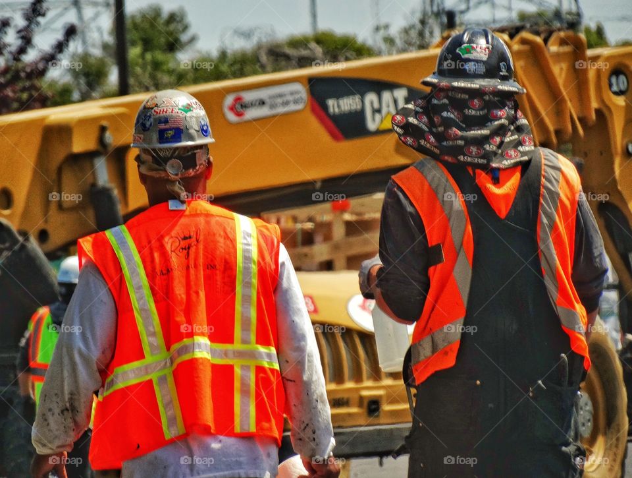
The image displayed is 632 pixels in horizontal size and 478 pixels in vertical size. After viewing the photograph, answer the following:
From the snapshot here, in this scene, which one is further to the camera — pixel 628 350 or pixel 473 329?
pixel 628 350

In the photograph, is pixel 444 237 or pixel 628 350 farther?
pixel 628 350

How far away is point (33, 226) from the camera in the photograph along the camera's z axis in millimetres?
13612

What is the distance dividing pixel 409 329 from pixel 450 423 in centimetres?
597

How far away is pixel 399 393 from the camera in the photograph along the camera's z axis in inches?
541

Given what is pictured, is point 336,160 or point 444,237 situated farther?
point 336,160

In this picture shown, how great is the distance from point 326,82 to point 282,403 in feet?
25.8

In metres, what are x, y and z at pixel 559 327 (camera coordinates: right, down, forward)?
(0.84, 0.30, 7.20)

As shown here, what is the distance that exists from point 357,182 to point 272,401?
8721 mm

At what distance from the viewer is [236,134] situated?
13.8 meters

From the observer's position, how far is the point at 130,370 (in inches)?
240

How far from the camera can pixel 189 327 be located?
608 cm

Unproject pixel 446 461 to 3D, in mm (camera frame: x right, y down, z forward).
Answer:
(450, 767, 7199)

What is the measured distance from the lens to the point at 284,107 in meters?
14.0

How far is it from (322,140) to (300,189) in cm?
46

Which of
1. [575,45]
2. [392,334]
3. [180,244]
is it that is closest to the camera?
[180,244]

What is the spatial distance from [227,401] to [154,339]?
28 centimetres

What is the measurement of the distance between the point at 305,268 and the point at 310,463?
30.0 feet

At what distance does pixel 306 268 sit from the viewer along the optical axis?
50.9 ft

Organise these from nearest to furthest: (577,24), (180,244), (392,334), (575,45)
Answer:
1. (180,244)
2. (392,334)
3. (575,45)
4. (577,24)

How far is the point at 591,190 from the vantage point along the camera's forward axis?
1613 cm

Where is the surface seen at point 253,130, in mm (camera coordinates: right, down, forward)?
(-418, -718, 13891)

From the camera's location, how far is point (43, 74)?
27.1 m
